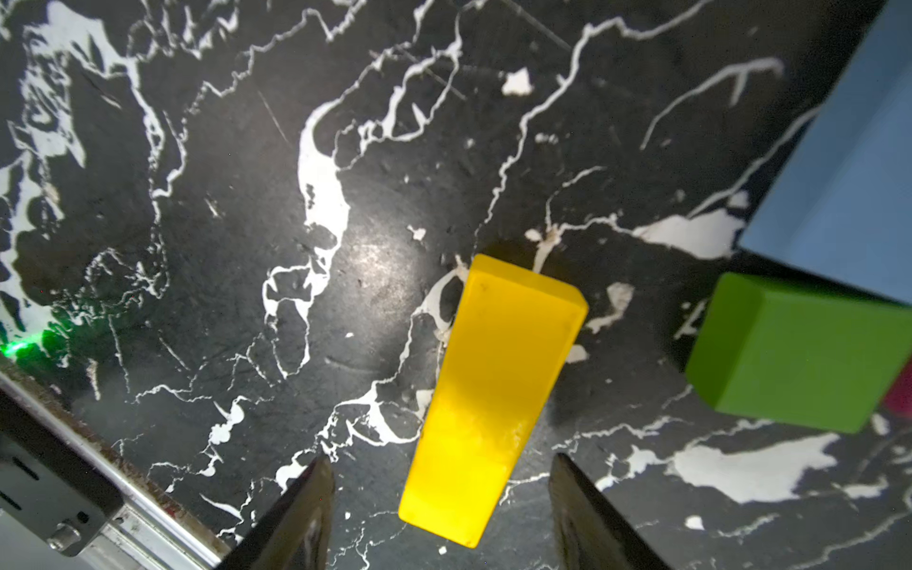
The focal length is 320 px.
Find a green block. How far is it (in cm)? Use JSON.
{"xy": [800, 355], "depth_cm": 7.0}
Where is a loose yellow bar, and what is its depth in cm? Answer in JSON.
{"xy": [494, 385], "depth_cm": 8.6}
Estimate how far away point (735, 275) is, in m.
0.076
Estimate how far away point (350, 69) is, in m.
0.080
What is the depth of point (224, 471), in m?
0.145
